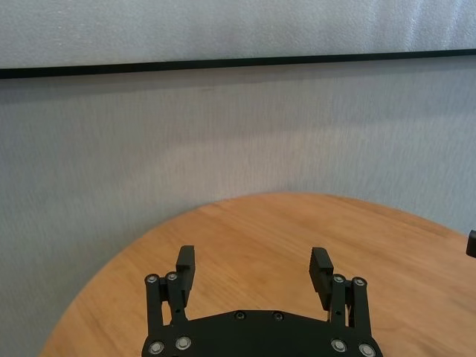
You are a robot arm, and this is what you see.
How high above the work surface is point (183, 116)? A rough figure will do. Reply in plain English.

It's 7 inches up.

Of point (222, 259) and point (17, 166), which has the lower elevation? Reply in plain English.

Point (222, 259) is lower.

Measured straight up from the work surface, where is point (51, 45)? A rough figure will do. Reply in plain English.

Its height is 11 inches.

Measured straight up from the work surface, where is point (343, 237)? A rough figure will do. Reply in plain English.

It's 0 inches up.

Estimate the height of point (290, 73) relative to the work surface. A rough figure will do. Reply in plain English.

Its height is 9 inches.

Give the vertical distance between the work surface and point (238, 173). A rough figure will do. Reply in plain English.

Its height is 2 inches.

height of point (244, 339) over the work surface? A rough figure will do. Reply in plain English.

Its height is 8 inches.

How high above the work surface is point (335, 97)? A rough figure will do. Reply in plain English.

Its height is 7 inches.

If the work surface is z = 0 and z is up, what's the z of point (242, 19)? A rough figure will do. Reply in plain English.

It's 12 inches up.

